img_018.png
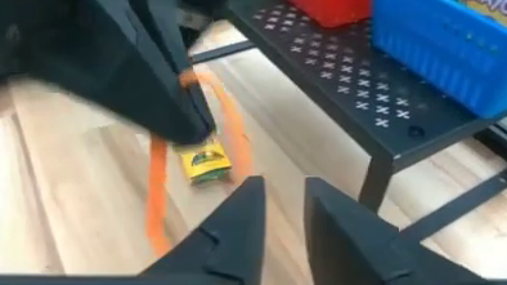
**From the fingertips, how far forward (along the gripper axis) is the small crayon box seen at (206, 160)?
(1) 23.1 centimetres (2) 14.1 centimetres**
(1)

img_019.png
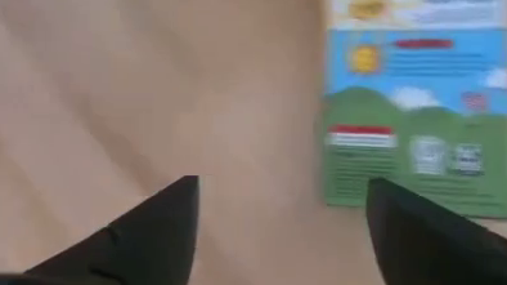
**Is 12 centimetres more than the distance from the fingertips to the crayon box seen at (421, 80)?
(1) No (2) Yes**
(2)

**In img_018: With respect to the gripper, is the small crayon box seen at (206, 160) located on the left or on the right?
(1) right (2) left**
(2)

